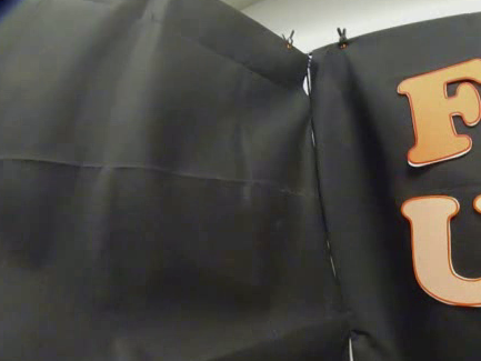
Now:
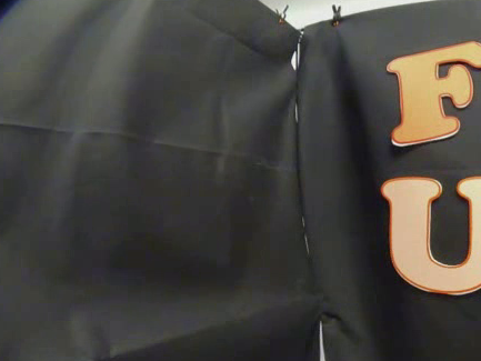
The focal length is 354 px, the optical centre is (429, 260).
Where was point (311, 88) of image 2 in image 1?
[325, 112]
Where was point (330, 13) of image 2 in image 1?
[336, 36]
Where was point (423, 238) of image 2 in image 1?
[445, 254]
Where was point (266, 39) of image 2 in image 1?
[276, 66]
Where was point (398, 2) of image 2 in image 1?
[400, 23]
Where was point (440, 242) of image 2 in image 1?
[461, 257]
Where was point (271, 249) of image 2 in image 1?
[299, 270]
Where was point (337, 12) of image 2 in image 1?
[342, 35]
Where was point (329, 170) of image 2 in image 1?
[349, 192]
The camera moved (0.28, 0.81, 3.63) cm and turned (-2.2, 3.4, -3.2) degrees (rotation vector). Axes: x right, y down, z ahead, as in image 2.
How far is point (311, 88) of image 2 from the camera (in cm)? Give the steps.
Match in image 1: (325, 112)
Lens distortion: too large to triangulate
Depth by eye ≈ 91.5 cm
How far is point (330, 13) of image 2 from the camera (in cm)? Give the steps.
Match in image 1: (336, 36)
Lens distortion: too large to triangulate
Depth by eye ≈ 90.0 cm
